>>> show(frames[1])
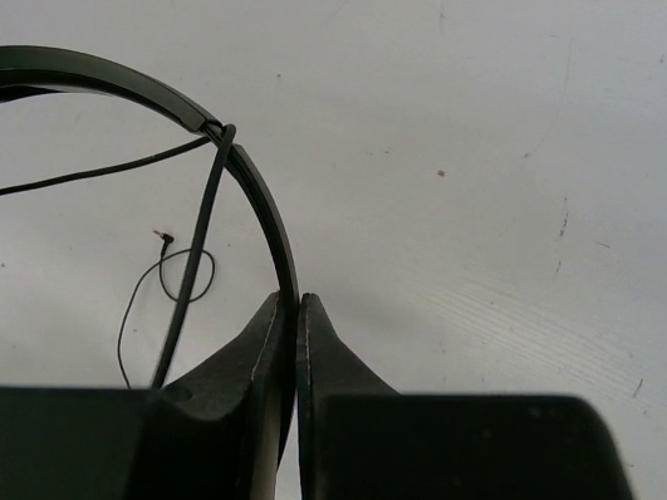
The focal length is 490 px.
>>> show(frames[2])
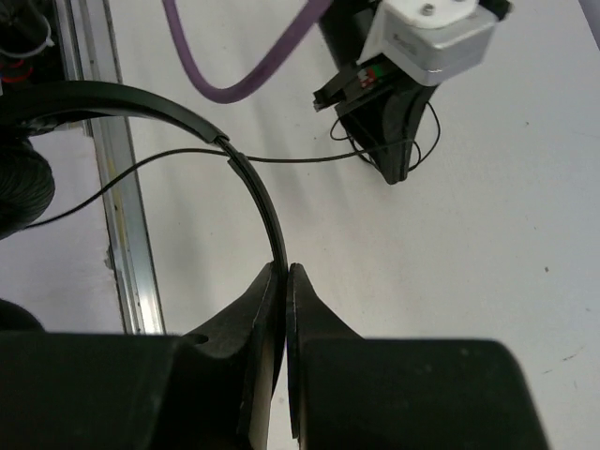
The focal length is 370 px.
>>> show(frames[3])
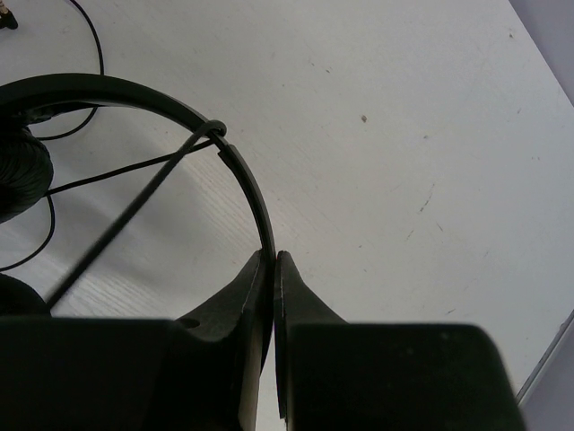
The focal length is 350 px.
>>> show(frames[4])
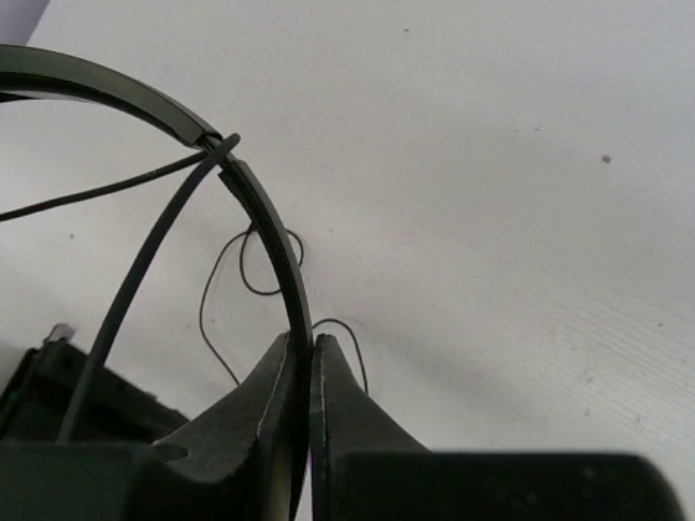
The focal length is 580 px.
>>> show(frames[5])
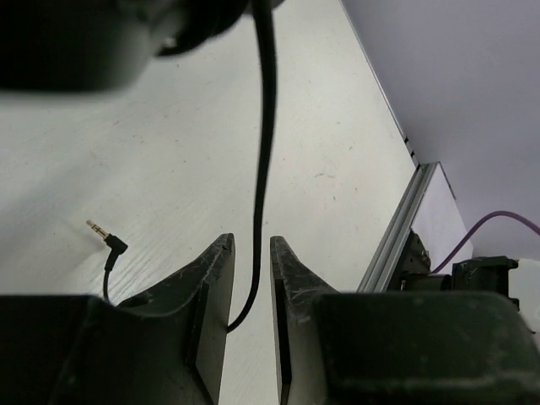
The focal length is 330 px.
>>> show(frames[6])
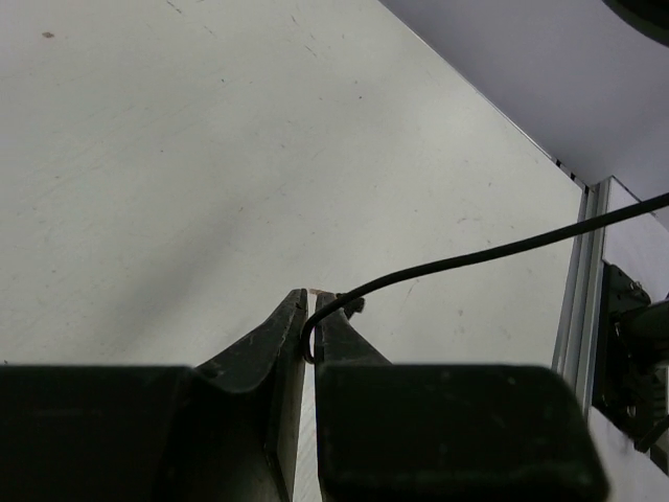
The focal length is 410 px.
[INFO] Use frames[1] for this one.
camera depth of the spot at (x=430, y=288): 43.3 cm
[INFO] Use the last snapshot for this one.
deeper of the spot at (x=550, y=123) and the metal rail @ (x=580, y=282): the spot at (x=550, y=123)
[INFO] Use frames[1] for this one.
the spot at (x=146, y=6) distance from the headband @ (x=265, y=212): 60.7 cm
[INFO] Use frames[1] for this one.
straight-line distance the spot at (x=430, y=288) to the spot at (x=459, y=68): 21.1 cm
